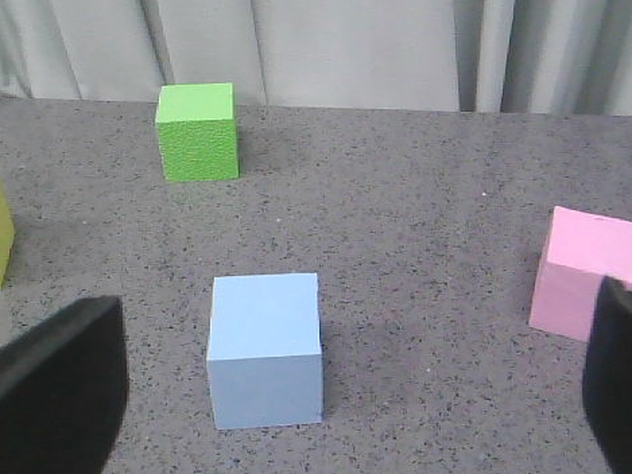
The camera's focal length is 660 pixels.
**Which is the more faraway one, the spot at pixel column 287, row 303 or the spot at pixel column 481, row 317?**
The spot at pixel column 481, row 317 is more distant.

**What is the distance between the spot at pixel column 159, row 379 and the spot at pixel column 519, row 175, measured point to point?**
That's roughly 342mm.

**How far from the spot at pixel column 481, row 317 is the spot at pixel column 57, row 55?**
My estimate is 477mm.

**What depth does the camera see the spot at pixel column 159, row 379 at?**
Around 415mm.

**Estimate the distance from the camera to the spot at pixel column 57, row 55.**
The camera is 652mm from the spot at pixel column 57, row 55.

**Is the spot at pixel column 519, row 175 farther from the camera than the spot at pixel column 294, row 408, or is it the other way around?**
The spot at pixel column 519, row 175 is the more distant one.

